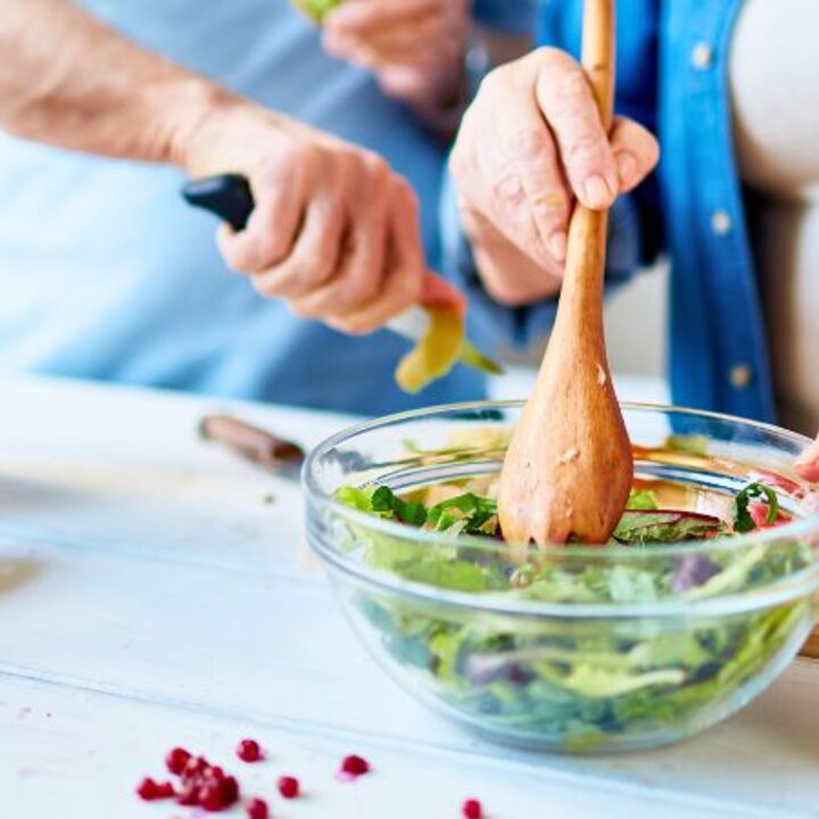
Q1. Give the true size of the knife at (x=239, y=213) along its longest axis. I need it in inches.
A1. 7.1 in

